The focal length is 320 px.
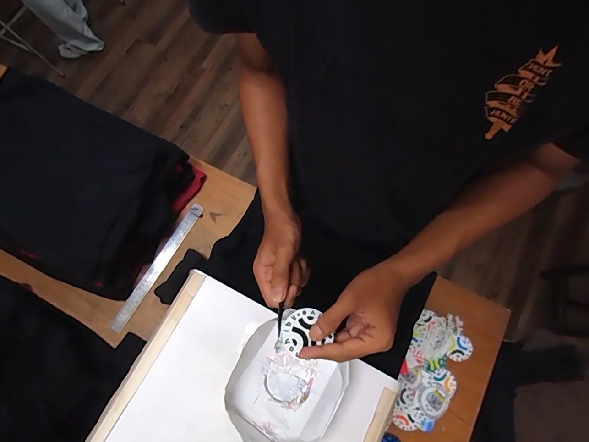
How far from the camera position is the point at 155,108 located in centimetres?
190.0

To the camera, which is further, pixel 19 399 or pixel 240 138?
pixel 240 138

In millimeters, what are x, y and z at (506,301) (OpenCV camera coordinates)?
(973, 371, 1472)

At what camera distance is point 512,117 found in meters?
0.24

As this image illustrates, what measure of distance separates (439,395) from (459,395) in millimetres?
43

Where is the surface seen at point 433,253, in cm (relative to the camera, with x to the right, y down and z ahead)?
(16.5, 3.9, 38.1)

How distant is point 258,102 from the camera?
0.46 meters

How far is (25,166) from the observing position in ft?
2.45

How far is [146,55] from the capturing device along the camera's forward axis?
187.1cm

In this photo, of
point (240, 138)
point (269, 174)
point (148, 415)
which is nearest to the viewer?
point (269, 174)

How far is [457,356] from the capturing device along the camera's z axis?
0.67 metres

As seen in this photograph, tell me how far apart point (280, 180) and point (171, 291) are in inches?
16.26

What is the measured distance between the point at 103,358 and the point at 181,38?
1.88 metres

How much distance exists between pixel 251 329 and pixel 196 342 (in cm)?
9.7

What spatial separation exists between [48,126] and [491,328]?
110.3 centimetres

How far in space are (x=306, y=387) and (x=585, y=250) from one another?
1.60 metres

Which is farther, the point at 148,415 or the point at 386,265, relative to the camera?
the point at 148,415

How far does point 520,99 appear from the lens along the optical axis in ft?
0.76

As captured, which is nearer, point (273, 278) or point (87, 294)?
point (273, 278)

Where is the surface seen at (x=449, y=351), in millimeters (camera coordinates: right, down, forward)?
(326, 275, 673)

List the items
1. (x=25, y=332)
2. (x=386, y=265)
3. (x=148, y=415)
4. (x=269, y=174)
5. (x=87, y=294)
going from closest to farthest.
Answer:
(x=386, y=265) → (x=269, y=174) → (x=148, y=415) → (x=25, y=332) → (x=87, y=294)

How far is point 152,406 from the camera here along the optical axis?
20.04 inches

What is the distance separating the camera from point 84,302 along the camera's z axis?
2.341 feet
